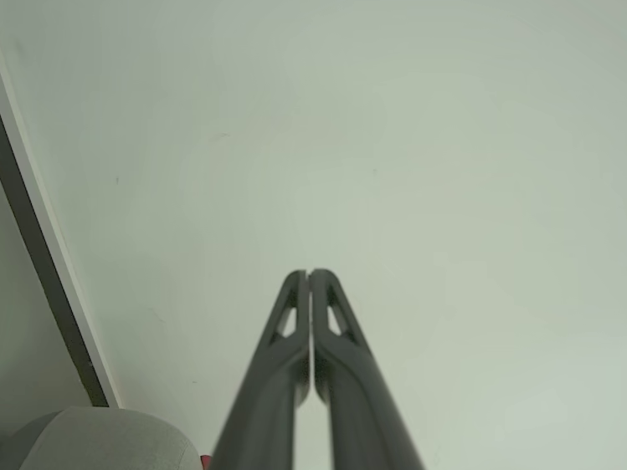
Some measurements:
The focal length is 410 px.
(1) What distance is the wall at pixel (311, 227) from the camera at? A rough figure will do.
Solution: Roughly 28 inches.
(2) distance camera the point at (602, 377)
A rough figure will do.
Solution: About 34 inches from the camera.
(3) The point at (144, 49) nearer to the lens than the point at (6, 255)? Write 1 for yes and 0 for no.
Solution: 1
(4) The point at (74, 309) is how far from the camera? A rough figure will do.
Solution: The point at (74, 309) sits about 30 inches away.
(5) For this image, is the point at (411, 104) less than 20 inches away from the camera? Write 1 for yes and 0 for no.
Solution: 0
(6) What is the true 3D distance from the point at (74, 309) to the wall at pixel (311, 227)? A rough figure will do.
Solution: The distance is about 19 inches.
